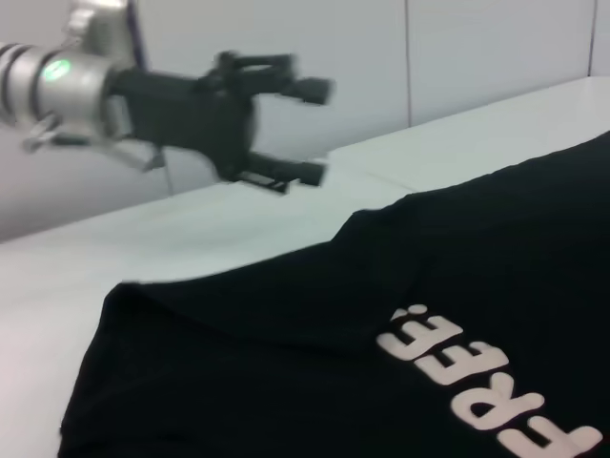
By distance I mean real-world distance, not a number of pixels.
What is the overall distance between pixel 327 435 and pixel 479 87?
0.798 m

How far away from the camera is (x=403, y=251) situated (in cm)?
51.8

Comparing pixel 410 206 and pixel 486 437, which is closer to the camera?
pixel 486 437

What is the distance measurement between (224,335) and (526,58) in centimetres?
80.8

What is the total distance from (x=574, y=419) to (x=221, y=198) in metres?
0.510

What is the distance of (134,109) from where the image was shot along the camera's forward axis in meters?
0.465

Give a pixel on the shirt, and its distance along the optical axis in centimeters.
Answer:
[381, 286], 46.7 centimeters

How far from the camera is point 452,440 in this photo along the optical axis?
30.5cm

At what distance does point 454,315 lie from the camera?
1.365 feet

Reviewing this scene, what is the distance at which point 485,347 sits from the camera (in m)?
0.376

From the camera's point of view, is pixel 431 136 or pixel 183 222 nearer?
pixel 183 222

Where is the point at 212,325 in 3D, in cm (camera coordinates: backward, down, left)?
(-44.1, 7.3, 7.5)

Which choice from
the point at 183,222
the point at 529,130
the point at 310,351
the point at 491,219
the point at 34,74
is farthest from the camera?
the point at 529,130

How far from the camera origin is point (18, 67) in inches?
18.35

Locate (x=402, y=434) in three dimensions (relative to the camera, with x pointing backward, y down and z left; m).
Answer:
(-0.314, 0.110, -0.049)

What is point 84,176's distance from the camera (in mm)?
759

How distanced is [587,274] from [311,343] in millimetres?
221

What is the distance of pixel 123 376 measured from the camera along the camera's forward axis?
0.398 meters
